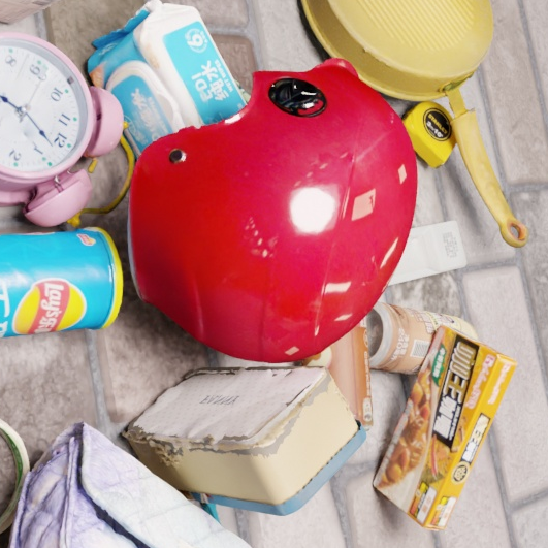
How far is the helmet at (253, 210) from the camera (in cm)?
66.8
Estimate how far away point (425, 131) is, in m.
0.917
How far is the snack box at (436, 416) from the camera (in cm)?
78.8
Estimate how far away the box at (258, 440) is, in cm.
63.8
